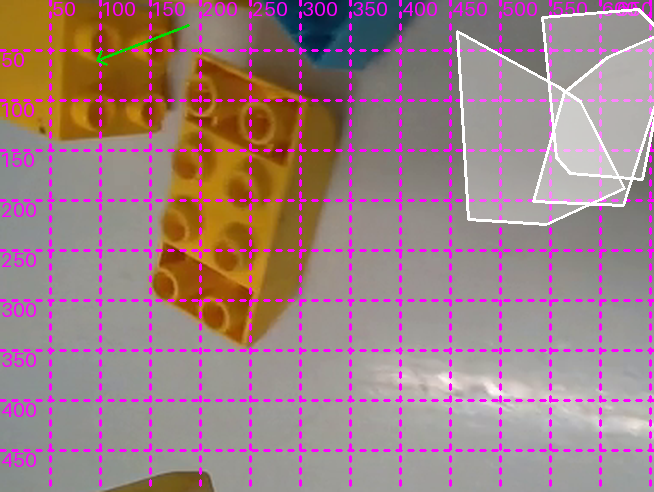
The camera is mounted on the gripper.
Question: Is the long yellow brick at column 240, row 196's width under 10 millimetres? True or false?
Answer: false

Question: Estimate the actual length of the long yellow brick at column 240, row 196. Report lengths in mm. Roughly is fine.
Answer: Best guess, 59 millimetres.

